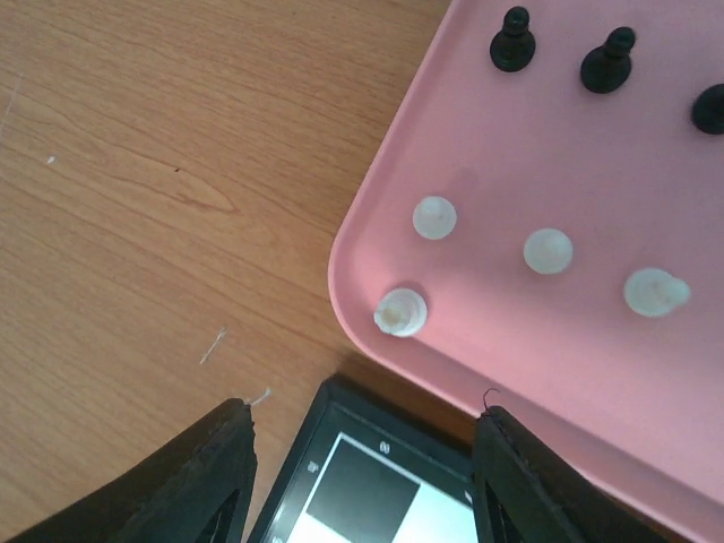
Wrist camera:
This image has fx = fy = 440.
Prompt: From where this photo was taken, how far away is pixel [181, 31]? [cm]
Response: The camera is 20.2 centimeters from pixel [181, 31].

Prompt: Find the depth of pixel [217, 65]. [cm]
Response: About 19.7 centimeters from the camera.

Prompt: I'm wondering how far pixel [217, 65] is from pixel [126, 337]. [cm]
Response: It's about 13.0 centimeters.

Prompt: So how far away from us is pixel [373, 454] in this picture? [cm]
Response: I'd estimate 15.4 centimeters.

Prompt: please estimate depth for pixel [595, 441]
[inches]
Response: Maybe 5.8 inches.

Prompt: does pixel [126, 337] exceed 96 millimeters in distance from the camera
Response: Yes.

